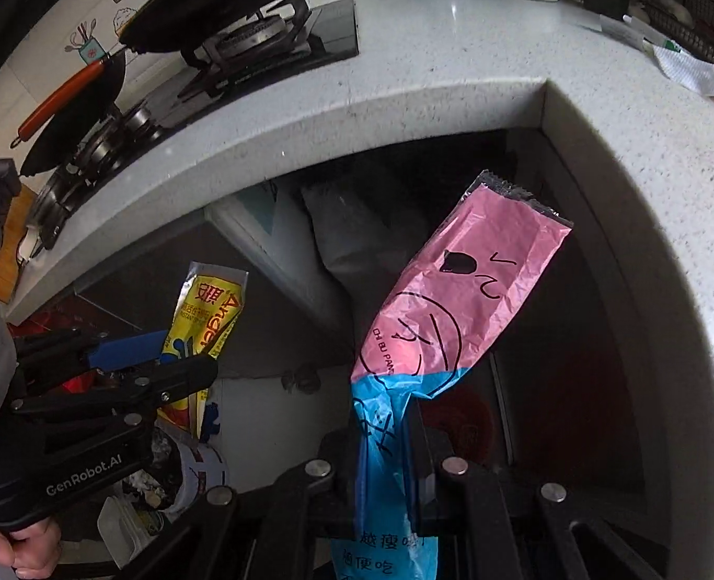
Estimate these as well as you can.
What distance is the surface at [451, 247] from the camera at? Answer in inches. Round it. Write numbers in words.
five inches
What's the z-distance of the surface at [608, 405] from the camera? Answer in inches. Round it. Write numbers in words.
seven inches
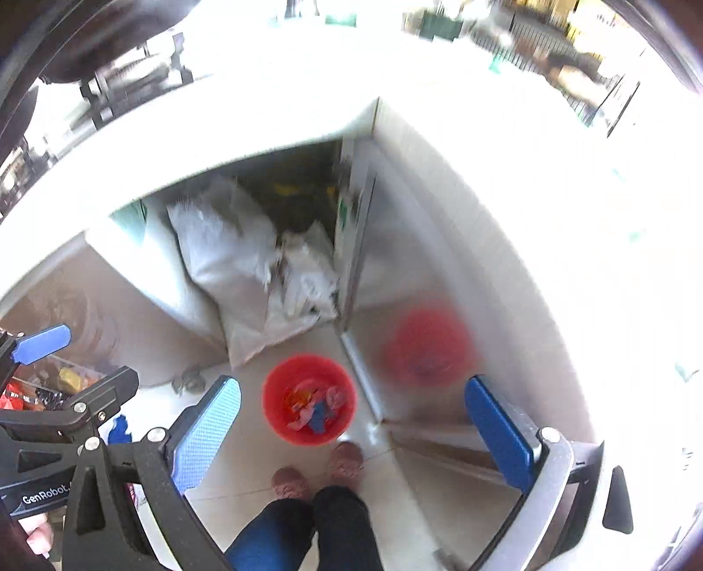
What distance is the surface at [224, 460] from the camera at? Answer in inches. Round it. Write numbers in words.
twenty-eight inches
What's the z-distance of the surface at [432, 102] from the camera? Answer in inches. Round it. Write numbers in words.
seven inches
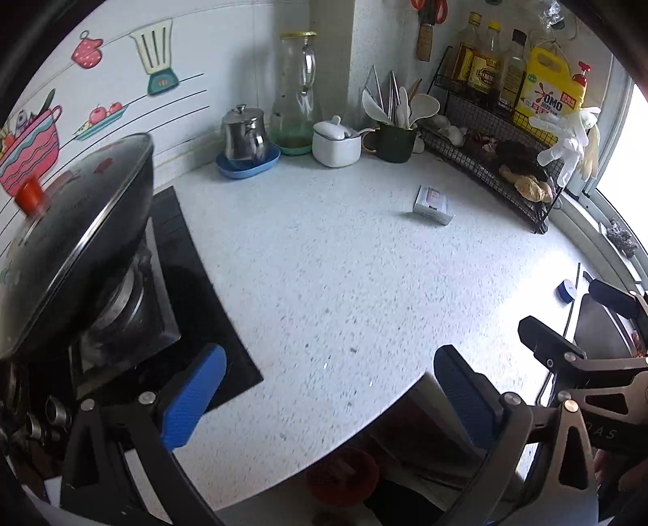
What distance is the surface at [257, 404] from the camera at? Answer in inches. Round it. Write numbers in words.
eight inches
What's the z-distance of the surface at [472, 213] from the camera? Answer in inches. Round it. Write numbers in words.
fifteen inches
